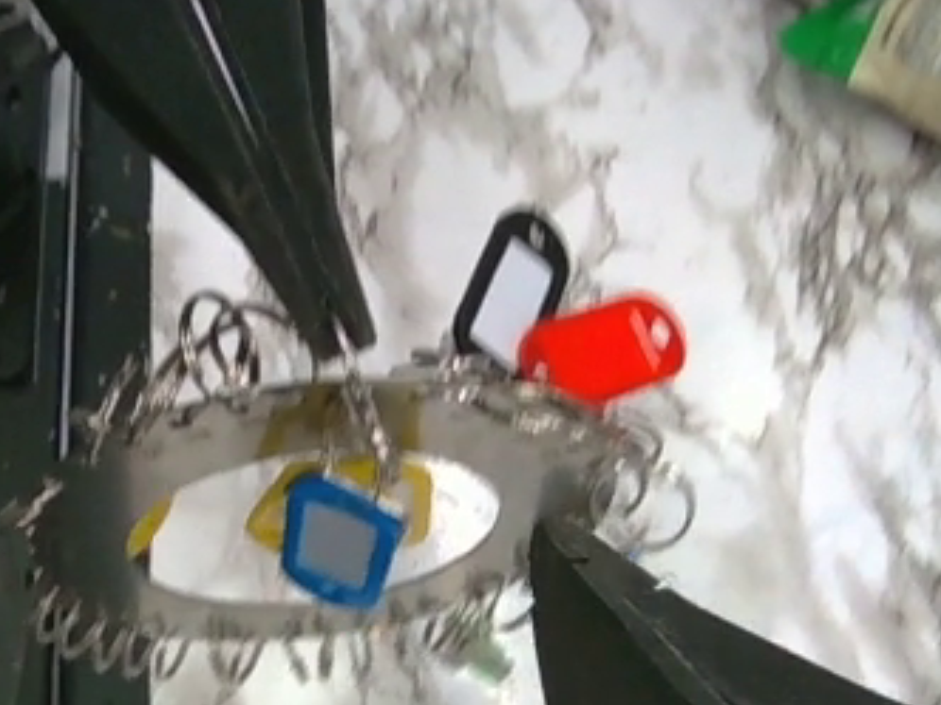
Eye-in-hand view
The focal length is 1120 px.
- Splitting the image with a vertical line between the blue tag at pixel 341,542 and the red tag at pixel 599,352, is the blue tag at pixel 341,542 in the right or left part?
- left
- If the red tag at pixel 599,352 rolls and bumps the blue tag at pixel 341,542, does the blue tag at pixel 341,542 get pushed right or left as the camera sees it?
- left
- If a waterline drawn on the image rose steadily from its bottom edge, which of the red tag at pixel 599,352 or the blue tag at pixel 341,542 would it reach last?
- the red tag
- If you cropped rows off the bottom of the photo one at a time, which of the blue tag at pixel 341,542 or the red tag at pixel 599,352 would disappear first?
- the blue tag
